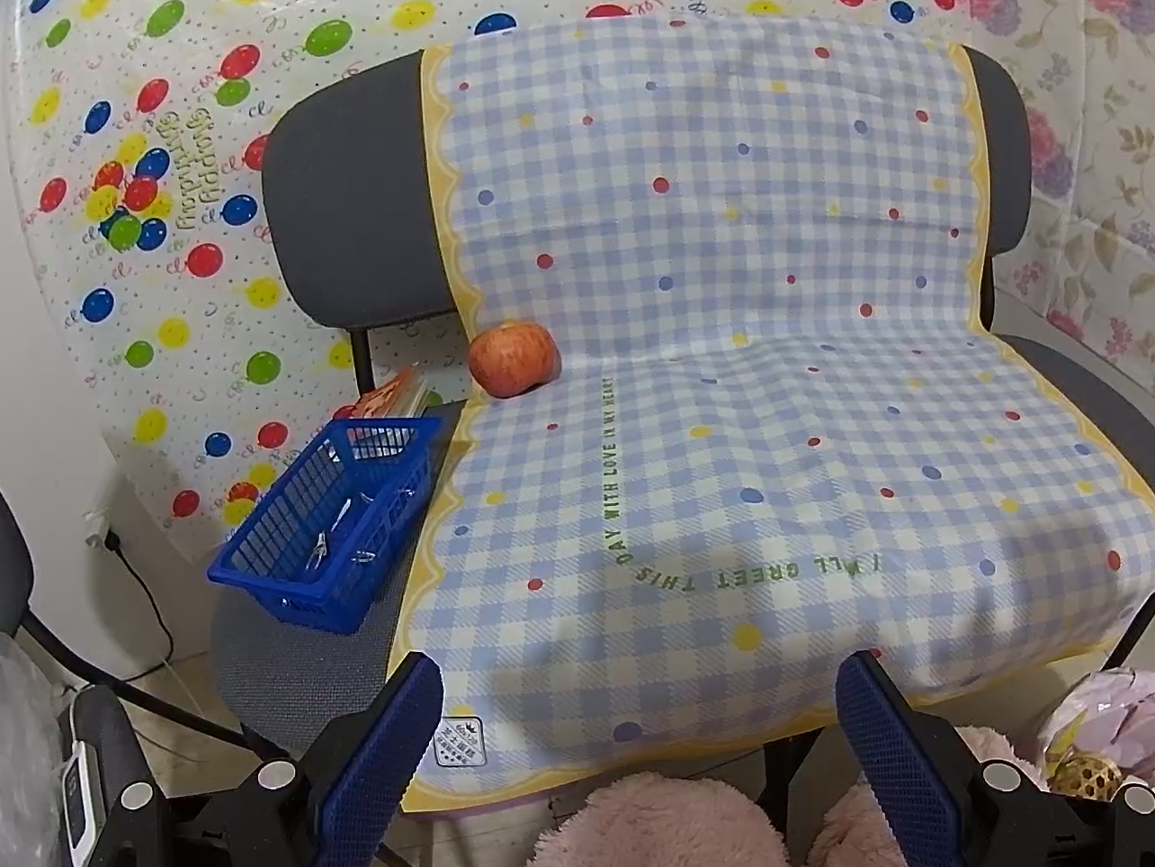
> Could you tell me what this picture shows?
A gripper faces grey seating draped with a blue and white checked cloth, with a red apple on the cloth, a blue plastic basket beside it and a balloon-patterned sheet behind.
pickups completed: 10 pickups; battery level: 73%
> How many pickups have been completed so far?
So far, 10 pickups have been completed.
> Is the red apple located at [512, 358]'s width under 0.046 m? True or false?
False
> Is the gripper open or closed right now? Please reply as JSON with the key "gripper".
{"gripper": "open"}
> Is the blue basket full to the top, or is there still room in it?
There is still plenty of room in it, with only a few small items inside.
